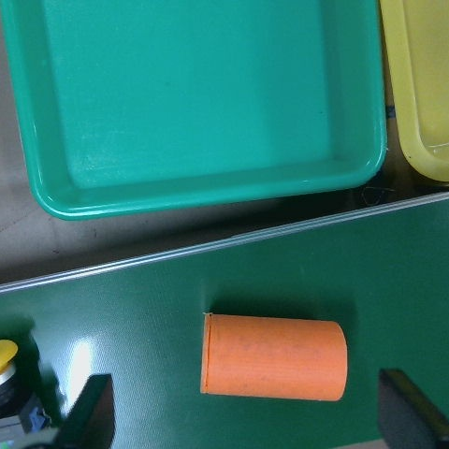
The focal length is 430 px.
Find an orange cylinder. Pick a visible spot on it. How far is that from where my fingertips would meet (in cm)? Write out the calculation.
Where the fingertips would meet: at (243, 384), depth: about 16.0 cm
Orange cylinder: at (263, 357), depth: about 25.0 cm
Forward = object depth - fingertip depth = 25.0 - 16.0 = 9.0 cm
Right of the fingertips: about 1.7 cm
Down from the fingertips: about 1.9 cm
Straight-line distance = sqrt(forward^2 + right^2 + down^2) = sqrt(9.0^2 + 1.7^2 + 1.9^2) = 9.4 cm
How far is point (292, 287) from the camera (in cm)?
27.4
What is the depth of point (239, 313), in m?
0.277
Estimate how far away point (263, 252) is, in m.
0.271
